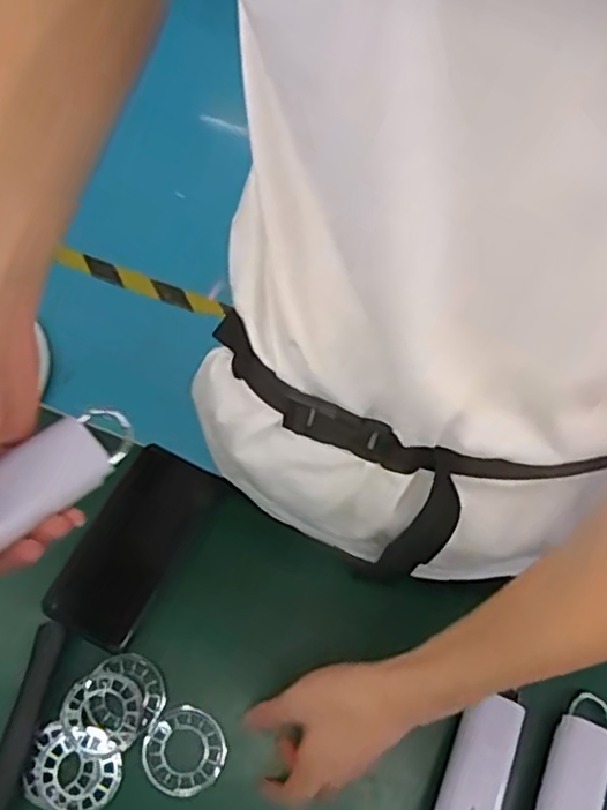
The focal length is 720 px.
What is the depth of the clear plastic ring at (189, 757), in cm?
52.9
